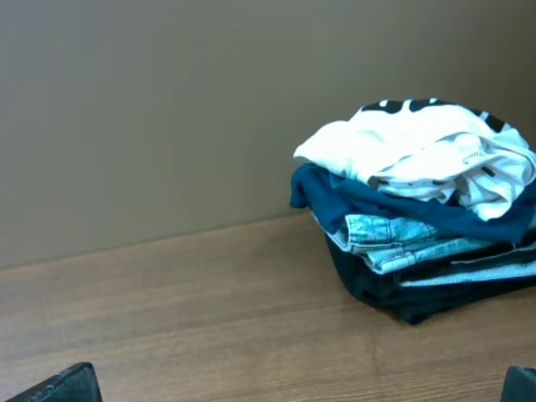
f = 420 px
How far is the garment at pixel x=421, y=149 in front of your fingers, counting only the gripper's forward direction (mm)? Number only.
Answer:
330
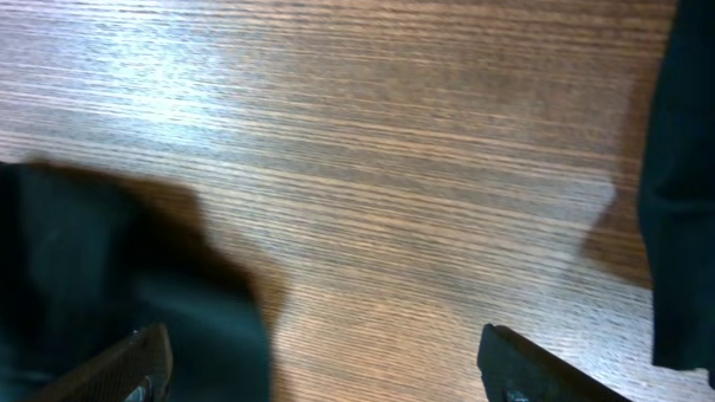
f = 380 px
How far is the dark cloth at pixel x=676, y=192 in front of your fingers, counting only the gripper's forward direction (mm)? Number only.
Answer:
39
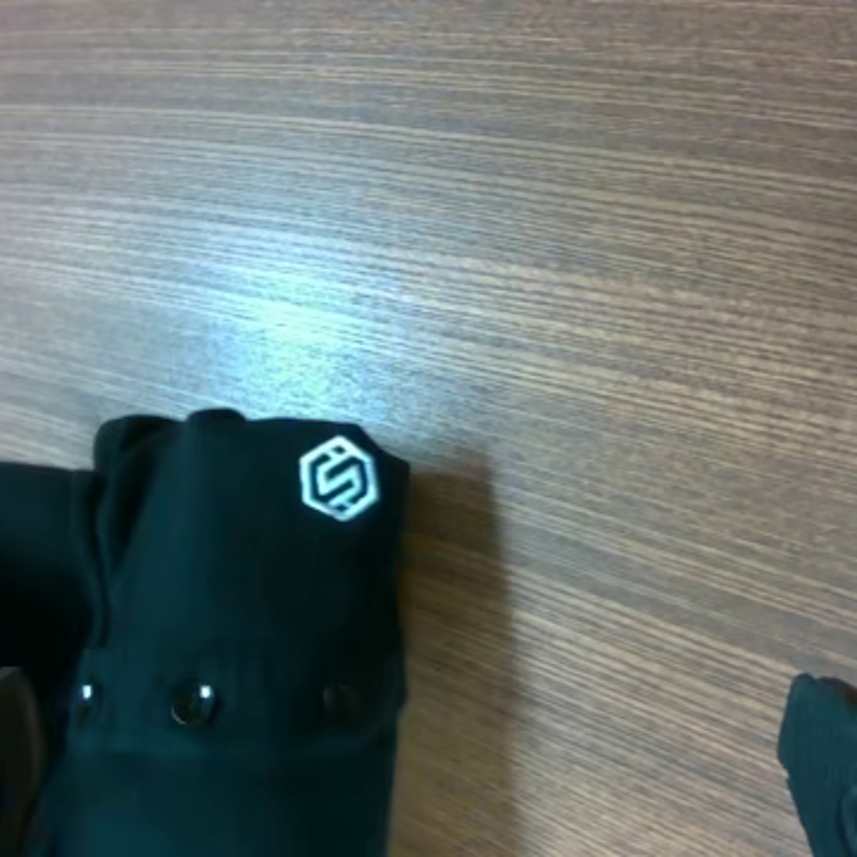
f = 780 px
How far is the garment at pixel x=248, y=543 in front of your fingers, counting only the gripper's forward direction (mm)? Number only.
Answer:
102
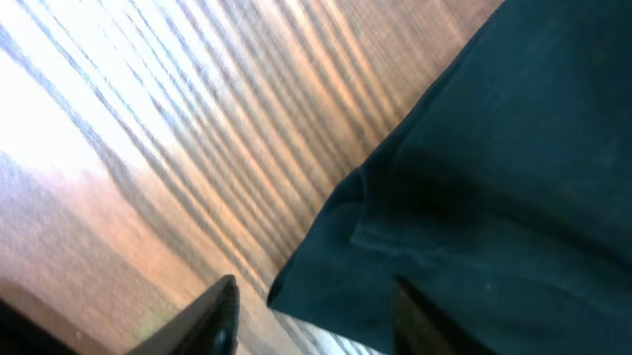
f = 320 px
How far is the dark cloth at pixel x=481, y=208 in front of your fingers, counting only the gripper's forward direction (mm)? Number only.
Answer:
44
